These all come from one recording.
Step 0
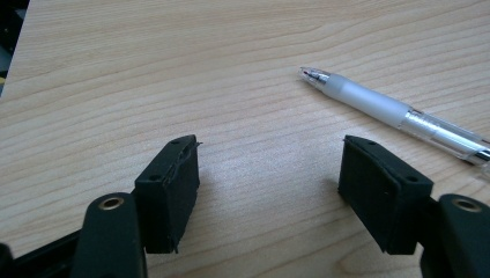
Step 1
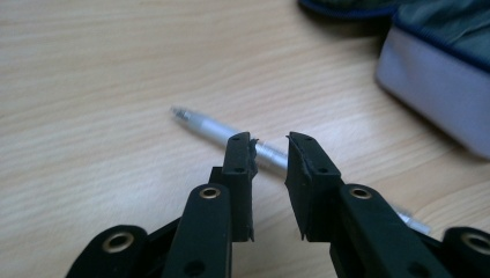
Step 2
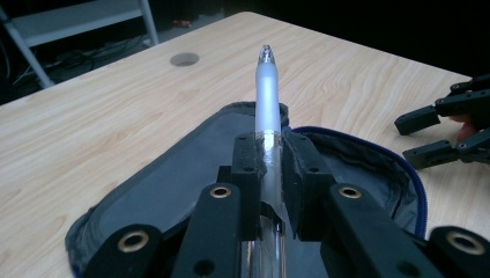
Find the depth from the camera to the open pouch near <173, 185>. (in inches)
8.7 in
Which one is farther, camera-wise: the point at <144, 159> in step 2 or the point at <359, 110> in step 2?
the point at <359, 110> in step 2
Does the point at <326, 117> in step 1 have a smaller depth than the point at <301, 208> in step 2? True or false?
false
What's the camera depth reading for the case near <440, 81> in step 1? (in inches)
5.5 in
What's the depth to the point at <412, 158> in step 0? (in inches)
4.5 in
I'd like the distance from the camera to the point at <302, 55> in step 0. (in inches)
5.8 in
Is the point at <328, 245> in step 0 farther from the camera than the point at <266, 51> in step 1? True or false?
false
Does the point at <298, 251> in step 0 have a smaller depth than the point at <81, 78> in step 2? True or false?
true
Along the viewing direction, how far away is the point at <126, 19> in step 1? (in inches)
8.3 in
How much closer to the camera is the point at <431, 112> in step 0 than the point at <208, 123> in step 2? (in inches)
6.3 in
